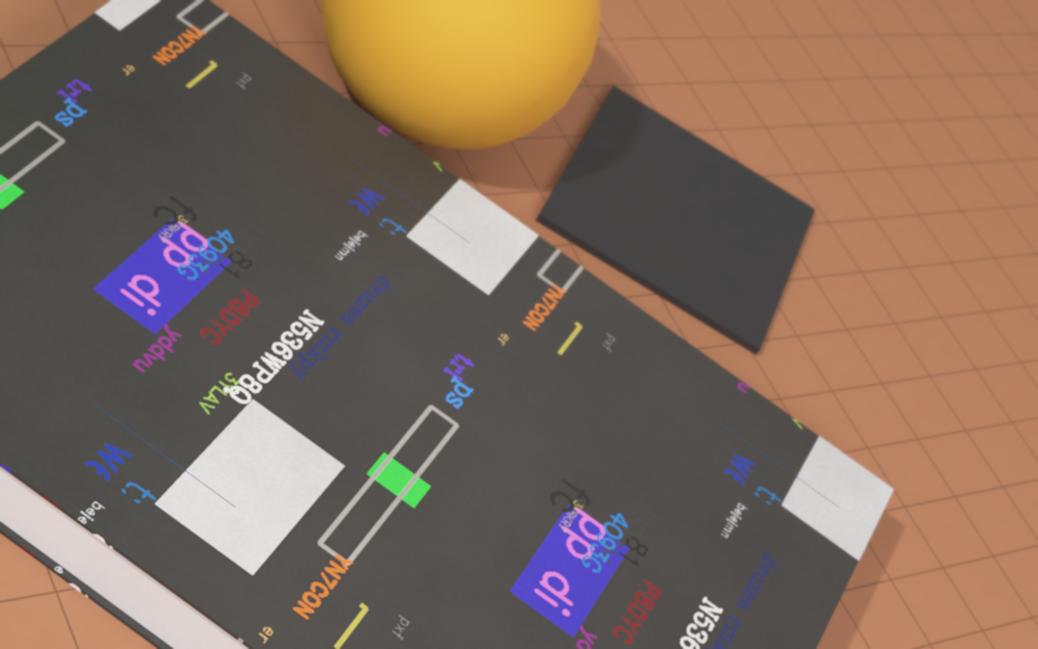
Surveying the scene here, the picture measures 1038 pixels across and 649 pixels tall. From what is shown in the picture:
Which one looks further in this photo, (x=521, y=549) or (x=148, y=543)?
(x=521, y=549)

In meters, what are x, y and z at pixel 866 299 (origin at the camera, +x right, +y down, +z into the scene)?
(0.089, -0.006, 0.529)

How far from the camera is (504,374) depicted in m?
0.430

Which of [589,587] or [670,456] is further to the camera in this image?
[670,456]

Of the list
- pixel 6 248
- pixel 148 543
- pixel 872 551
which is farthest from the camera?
pixel 872 551

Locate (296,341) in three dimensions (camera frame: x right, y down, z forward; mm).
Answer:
(-45, 3, 411)

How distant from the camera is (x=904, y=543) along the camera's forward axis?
47.5 cm

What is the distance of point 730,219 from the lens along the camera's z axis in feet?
1.714

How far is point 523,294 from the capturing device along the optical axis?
0.449 metres

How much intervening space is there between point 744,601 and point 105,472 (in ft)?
0.434

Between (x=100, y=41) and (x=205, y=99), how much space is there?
25 millimetres

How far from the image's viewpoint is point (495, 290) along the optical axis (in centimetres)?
44.6

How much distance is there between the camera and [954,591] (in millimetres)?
472

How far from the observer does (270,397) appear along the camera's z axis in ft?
1.309

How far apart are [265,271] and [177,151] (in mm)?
34

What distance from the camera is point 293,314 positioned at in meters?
0.416

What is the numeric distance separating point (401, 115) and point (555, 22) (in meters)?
0.041
